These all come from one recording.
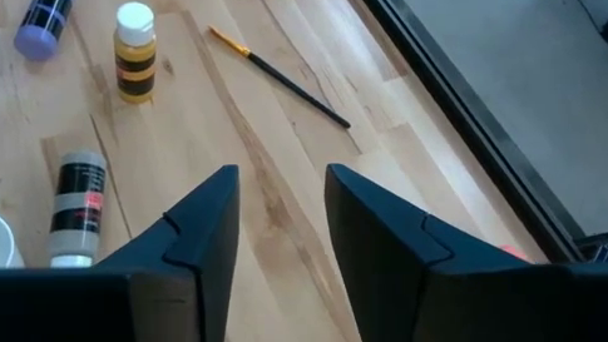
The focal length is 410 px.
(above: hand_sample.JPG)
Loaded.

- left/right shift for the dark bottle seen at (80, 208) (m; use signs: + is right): -0.133
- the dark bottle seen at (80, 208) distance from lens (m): 0.288
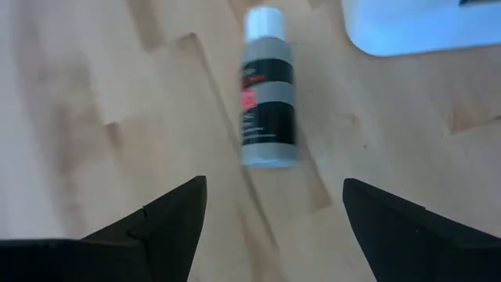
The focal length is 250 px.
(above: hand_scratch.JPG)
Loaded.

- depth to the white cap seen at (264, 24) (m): 0.158
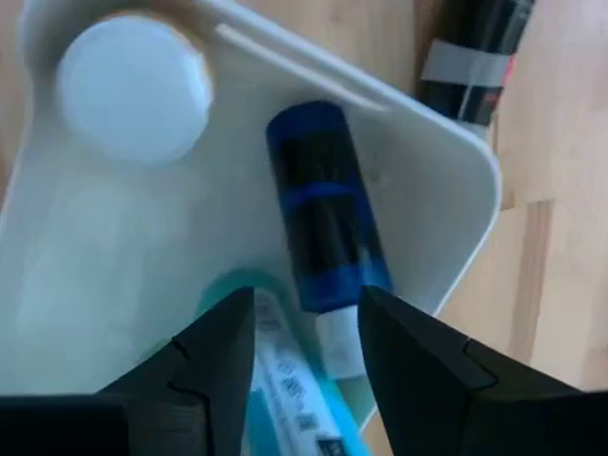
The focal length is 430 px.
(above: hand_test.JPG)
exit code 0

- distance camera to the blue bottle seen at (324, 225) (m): 0.149
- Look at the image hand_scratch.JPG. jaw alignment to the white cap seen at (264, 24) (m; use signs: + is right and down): (-0.003, -0.071)
